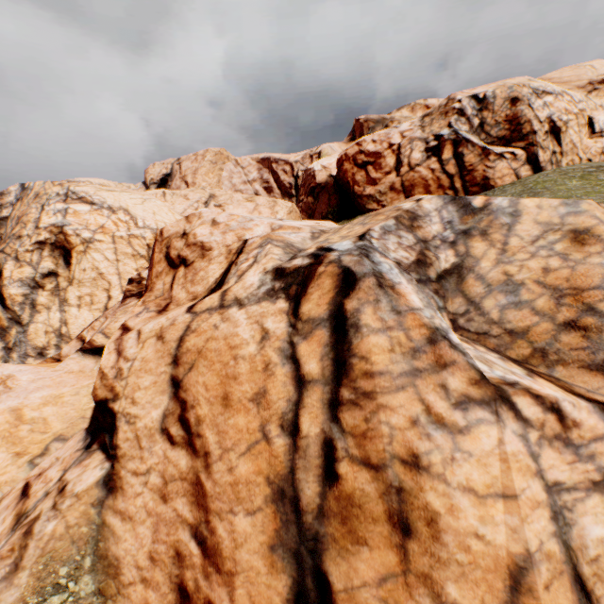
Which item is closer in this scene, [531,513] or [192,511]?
[531,513]

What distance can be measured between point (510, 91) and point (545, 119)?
5732 mm

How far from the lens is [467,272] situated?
578cm

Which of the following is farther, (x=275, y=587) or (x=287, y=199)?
(x=287, y=199)

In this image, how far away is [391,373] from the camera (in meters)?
4.35

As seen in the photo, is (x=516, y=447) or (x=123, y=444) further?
(x=123, y=444)

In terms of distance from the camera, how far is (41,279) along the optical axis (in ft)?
59.5

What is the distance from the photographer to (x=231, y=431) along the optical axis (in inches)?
206

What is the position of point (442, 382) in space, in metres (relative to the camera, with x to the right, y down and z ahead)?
(1.93, 1.11, 4.16)

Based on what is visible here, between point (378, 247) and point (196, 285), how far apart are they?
476cm

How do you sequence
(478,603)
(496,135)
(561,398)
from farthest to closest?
(496,135)
(561,398)
(478,603)

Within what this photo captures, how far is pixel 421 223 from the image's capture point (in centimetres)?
640

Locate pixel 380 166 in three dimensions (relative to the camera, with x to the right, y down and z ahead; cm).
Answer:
(1165, -2003, 4466)

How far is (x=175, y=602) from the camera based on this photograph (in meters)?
5.06

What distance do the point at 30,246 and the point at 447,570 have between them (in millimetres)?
24129

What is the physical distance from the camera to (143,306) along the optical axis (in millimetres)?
8461

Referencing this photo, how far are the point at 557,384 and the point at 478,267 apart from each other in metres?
2.37

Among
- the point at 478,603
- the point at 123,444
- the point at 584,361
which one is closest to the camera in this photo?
the point at 478,603

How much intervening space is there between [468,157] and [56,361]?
151ft

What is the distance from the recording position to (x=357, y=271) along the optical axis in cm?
497

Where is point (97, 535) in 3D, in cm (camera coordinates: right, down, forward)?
(-382, 436, 564)

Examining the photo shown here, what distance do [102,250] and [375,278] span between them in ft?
66.3

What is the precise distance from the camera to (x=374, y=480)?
4.08 m
